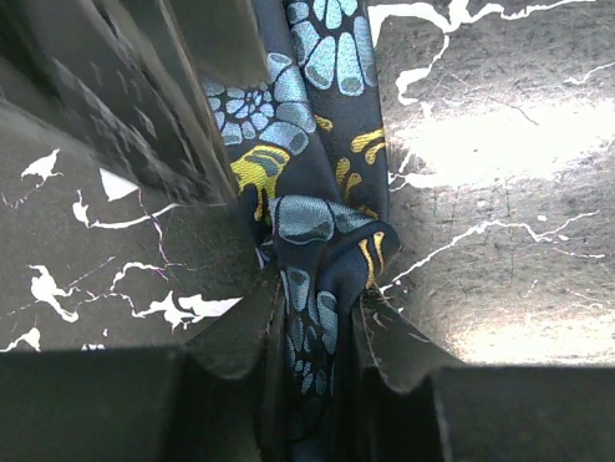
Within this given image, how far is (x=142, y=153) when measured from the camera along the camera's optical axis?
93 millimetres

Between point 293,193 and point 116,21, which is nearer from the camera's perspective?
point 116,21

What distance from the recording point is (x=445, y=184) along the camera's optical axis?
0.148 meters

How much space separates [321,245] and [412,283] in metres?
0.039

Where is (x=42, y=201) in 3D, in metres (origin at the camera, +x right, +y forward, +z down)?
(-0.090, 0.168, -0.010)

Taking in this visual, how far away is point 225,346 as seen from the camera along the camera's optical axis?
3.29 inches

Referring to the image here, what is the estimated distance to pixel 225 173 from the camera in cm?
9.8

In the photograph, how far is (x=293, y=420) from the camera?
0.396 ft

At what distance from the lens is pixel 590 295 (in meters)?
0.145

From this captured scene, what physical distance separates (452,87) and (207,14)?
0.074 meters

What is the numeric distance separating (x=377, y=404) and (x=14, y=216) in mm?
151

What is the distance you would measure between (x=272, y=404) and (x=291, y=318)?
0.042 m

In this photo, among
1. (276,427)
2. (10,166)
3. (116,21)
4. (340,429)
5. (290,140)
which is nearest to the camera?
(116,21)

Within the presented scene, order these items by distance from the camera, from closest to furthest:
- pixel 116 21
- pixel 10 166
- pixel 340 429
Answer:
pixel 116 21
pixel 340 429
pixel 10 166

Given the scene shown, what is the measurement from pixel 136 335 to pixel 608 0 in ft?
0.599

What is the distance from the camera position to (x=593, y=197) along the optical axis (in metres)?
0.142

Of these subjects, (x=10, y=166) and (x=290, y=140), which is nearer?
(x=290, y=140)

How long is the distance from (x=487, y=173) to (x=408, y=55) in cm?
4.4

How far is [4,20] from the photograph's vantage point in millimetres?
70

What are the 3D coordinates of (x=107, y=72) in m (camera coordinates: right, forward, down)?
(-0.032, 0.078, -0.025)

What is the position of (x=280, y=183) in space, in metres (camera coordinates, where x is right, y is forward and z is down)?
(-0.008, 0.144, -0.014)

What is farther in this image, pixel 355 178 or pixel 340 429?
pixel 355 178

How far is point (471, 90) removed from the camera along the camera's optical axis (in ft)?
0.474
